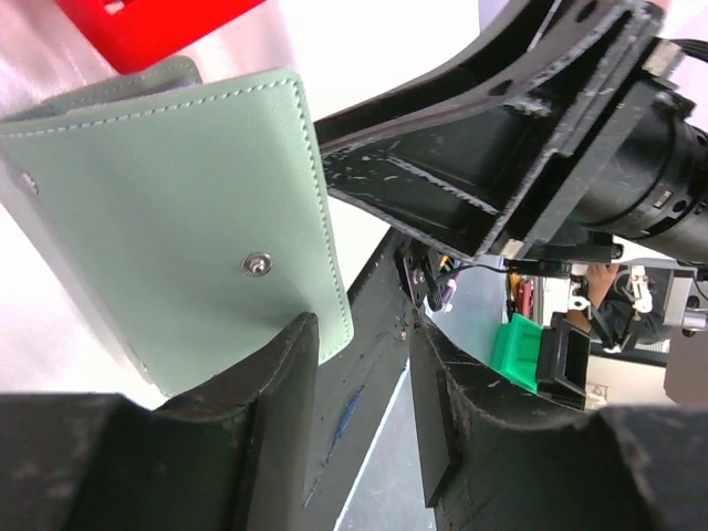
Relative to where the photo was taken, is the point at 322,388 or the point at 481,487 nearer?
the point at 481,487

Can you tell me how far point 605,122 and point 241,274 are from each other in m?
0.13

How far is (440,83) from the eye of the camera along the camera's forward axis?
7.31 inches

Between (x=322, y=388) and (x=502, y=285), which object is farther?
(x=502, y=285)

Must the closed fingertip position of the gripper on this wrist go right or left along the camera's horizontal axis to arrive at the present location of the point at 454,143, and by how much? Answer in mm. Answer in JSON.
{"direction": "right", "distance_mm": 35}

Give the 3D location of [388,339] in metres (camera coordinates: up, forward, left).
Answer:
(-0.060, 0.357, -0.024)

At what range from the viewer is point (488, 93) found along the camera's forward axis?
5.88 inches

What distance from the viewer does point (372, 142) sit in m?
0.16

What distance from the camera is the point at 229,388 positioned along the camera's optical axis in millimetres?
81

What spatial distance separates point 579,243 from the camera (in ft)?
1.13

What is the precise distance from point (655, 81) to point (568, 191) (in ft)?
0.14

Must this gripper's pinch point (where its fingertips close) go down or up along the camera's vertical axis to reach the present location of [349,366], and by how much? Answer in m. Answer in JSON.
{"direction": "down", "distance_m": 0.051}

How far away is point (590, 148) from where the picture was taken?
0.15 metres

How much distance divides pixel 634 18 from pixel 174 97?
0.440 feet

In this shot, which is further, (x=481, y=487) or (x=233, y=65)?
(x=233, y=65)

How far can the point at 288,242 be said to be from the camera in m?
0.13

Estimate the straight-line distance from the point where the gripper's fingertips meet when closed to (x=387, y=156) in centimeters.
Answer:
6.4

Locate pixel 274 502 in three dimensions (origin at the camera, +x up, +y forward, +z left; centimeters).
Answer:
(-4.4, 8.0, 1.6)

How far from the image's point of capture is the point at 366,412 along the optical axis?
13.10 inches

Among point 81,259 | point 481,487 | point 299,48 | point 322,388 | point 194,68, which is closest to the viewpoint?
point 481,487

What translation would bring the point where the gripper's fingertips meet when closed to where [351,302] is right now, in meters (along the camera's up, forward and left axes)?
(-0.006, 0.152, 0.007)

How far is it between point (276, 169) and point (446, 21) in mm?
393

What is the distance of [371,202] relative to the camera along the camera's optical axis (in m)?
0.18

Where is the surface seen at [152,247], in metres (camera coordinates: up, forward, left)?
(0.005, 0.119, 0.058)

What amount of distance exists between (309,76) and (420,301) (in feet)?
0.75

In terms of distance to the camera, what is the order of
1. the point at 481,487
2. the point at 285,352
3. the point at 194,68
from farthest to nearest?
the point at 194,68
the point at 285,352
the point at 481,487
